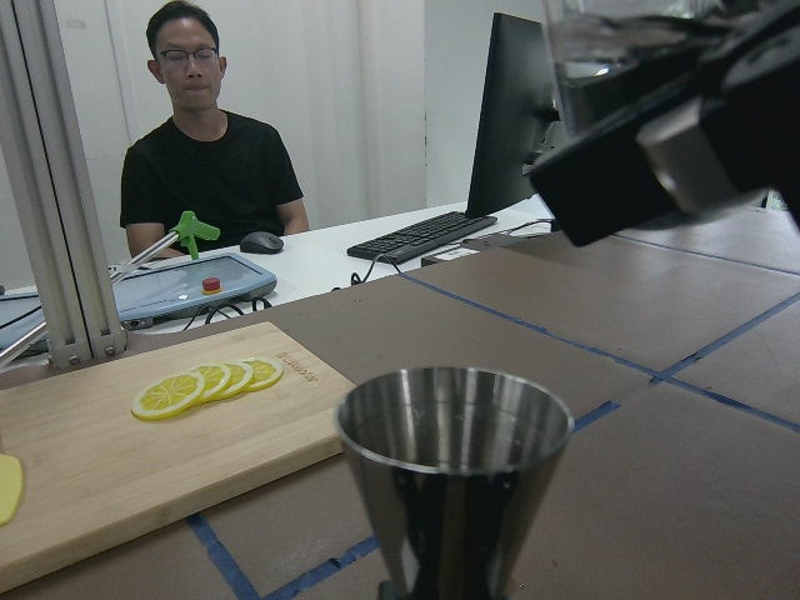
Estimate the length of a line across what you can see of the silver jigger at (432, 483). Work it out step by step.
Real size ≈ 3.6 cm
Opposite edges: (358, 483), (546, 483)
Size in the image = 546 - 358 = 188 px
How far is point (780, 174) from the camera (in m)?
0.082
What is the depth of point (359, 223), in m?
1.575
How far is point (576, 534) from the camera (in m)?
0.349
